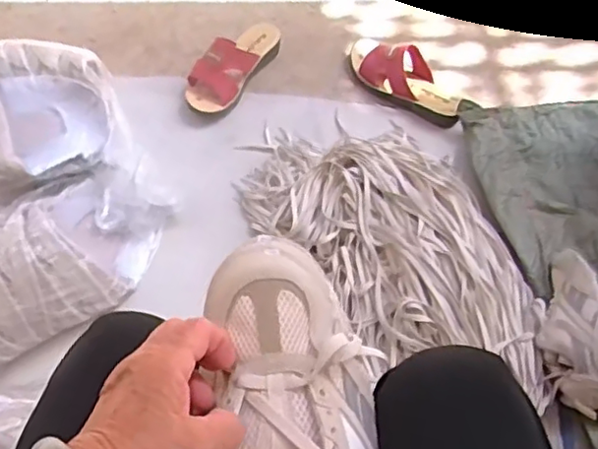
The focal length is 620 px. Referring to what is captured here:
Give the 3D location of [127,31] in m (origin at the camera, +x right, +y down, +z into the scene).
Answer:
(-0.320, -0.361, 1.163)

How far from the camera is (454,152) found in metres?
1.06

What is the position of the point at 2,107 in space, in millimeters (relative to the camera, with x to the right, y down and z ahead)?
(-403, -158, 847)

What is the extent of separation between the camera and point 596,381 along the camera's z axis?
766mm

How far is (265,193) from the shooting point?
962 mm

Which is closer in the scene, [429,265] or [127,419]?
[127,419]

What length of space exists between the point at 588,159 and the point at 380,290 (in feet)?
1.61

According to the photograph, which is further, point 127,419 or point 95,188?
point 95,188

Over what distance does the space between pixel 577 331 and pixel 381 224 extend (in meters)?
0.29

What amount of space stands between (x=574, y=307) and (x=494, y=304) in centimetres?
10.1

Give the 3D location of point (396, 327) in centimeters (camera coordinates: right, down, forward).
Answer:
(12.7, 13.4, 81.2)

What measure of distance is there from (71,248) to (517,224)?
0.65 meters

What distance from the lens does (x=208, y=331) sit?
1.170ft

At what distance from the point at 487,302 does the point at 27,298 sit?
1.922ft

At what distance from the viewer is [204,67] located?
106.0cm

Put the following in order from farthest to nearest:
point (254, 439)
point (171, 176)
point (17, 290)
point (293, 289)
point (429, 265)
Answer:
1. point (171, 176)
2. point (429, 265)
3. point (17, 290)
4. point (293, 289)
5. point (254, 439)

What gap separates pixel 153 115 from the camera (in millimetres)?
1047

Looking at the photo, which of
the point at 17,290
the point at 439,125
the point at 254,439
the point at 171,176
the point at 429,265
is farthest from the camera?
the point at 439,125

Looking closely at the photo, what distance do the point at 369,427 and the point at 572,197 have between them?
782mm

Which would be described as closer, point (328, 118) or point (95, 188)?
point (95, 188)

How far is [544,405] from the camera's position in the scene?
0.80 m

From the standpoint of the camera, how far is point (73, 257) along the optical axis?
794mm

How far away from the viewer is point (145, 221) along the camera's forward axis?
0.91m
